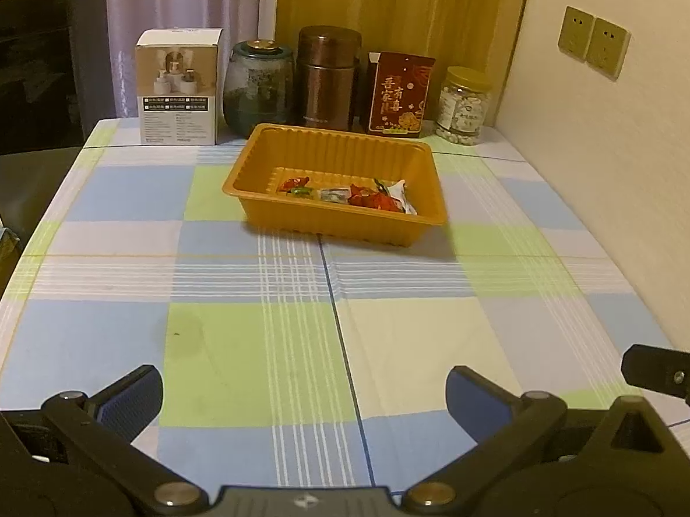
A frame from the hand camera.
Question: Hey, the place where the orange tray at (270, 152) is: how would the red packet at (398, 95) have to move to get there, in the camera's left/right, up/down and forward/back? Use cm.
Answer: 22.5 cm left, then 13.2 cm down, then 7.2 cm back

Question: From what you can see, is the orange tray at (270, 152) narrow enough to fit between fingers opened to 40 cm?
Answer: yes

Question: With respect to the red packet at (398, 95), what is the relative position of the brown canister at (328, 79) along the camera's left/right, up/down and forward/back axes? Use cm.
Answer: 13.0 cm left, then 1.0 cm up, then 3.8 cm back

